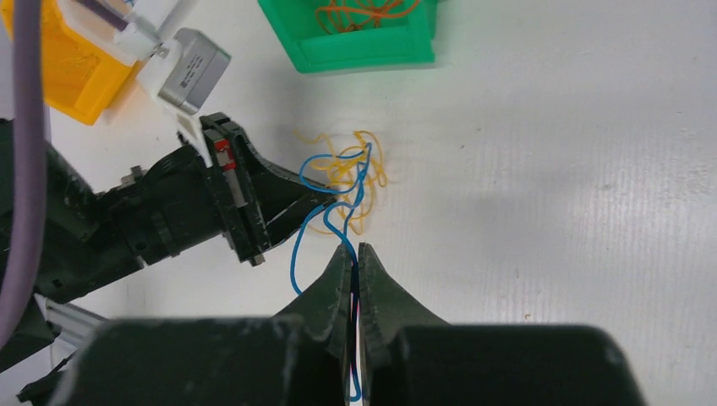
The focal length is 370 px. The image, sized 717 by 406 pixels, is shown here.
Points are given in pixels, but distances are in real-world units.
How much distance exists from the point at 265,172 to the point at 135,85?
0.34 m

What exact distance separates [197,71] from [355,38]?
0.12 meters

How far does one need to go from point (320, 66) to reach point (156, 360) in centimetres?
29.7

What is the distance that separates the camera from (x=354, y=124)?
324mm

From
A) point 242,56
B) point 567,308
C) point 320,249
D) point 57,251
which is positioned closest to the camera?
point 57,251

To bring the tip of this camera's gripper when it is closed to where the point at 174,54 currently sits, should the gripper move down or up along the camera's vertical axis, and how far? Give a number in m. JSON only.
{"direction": "up", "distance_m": 0.103}

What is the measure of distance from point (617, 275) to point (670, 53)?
0.459ft

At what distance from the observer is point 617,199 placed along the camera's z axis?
236mm

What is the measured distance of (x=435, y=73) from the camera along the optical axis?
287 mm

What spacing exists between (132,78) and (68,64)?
0.09 meters

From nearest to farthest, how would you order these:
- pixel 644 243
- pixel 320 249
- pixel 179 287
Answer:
pixel 644 243
pixel 320 249
pixel 179 287

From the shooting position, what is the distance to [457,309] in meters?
0.29

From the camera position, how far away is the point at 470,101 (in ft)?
0.90

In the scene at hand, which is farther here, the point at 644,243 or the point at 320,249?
the point at 320,249

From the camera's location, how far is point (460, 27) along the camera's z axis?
274 millimetres

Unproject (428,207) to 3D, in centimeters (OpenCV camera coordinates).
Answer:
(5.6, 0.1, 29.8)

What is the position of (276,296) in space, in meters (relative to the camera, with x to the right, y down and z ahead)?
(-0.087, 0.095, 0.386)

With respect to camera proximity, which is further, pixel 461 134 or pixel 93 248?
pixel 461 134

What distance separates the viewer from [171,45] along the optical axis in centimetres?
20.7

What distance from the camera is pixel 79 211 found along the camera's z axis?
19.4cm

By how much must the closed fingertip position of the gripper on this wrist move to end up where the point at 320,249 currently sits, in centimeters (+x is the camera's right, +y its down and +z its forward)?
(-3.6, 2.3, 20.4)

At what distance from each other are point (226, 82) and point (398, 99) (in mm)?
206

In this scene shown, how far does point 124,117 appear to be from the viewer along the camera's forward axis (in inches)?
19.46

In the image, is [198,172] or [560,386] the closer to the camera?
[560,386]

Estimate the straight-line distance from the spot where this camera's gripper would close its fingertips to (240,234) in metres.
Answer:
0.13

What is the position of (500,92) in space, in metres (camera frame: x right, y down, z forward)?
(0.103, -0.083, 0.265)

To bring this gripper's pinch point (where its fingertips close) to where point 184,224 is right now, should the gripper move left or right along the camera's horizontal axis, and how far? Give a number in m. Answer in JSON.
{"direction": "left", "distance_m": 0.112}
